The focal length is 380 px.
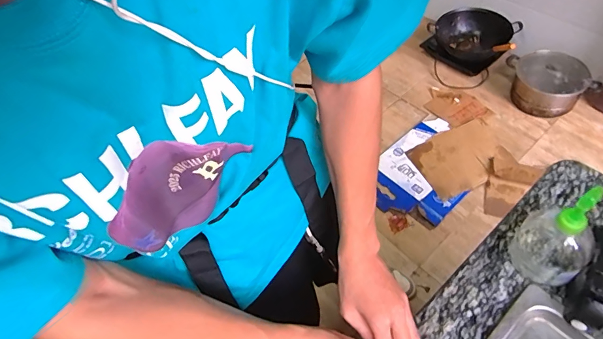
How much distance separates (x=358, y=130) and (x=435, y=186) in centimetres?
115.5

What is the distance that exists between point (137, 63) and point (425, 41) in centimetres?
188.2

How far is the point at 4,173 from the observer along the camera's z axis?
0.198m

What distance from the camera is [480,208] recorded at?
1383 mm

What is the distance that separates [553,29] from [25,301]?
1915 millimetres

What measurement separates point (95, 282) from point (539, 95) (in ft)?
5.454

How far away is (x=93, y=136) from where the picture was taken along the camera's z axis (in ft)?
0.707

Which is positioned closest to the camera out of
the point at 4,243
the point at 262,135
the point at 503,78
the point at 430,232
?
the point at 4,243

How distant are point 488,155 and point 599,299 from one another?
3.663ft

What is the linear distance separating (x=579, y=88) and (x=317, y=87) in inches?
58.50

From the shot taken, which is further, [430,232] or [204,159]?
[430,232]

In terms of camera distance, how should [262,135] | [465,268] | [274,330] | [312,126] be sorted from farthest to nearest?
[465,268]
[312,126]
[274,330]
[262,135]

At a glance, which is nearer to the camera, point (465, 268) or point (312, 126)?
point (312, 126)

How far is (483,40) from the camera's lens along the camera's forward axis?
5.621ft

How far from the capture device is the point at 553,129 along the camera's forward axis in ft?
4.939

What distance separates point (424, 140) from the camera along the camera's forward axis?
1.587m

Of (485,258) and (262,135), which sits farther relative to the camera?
(485,258)

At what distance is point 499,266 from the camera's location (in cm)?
54.8

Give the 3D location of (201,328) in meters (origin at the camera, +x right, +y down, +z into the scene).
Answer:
(-0.093, 0.149, 0.368)

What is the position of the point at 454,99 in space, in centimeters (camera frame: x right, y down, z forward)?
(69.9, -32.0, 169.0)

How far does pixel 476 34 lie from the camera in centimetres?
173.6

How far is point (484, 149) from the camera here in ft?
4.893

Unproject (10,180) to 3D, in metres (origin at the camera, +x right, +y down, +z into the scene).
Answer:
(-0.150, 0.005, 0.203)
